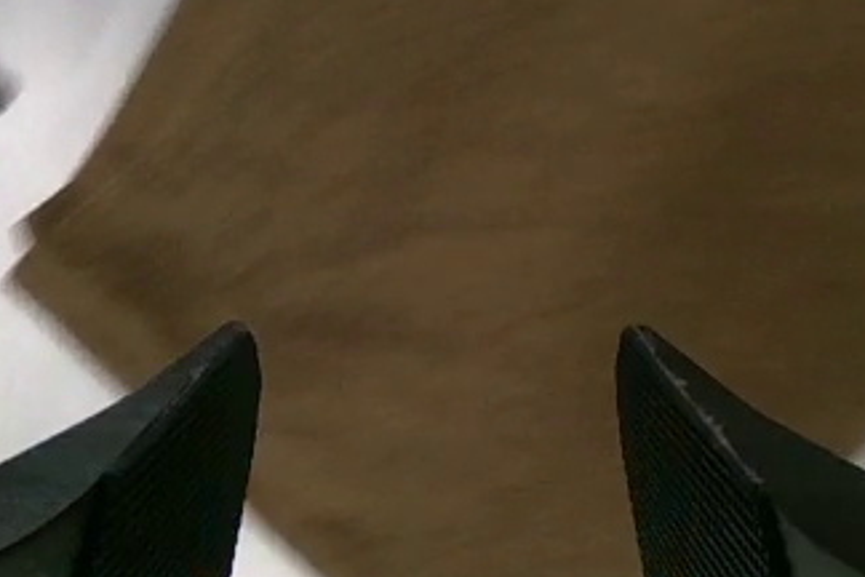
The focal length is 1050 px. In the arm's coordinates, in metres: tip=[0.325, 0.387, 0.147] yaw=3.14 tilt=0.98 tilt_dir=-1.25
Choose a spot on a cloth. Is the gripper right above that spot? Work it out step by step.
Cloth: at (631, 148)
Going straight down, the gripper lands at: (655, 309)
Error right in the picture ~ -0.006 m
Error up in the picture ~ 0.040 m
Picture right, in the arm's axes = (cos(yaw), sin(yaw)) = (cos(3.14), sin(3.14)) = (-1.000, 0.002)
Picture up, in the arm's axes = (-sin(yaw), cos(yaw)) = (-0.002, -1.000)
Move = error right * picture right + error up * picture up = -0.006 * (-1.000, 0.002) + 0.040 * (-0.002, -1.000) = (0.006, -0.040) m
Target = tip + move = (0.325, 0.387) + (0.006, -0.040) = (0.331, 0.347) m
Distance to move = sqrt(0.006**2 + (-0.040)**2) = 0.040 m
Lined up (within 0.02 m)? 0.040 >= 0.02, so no
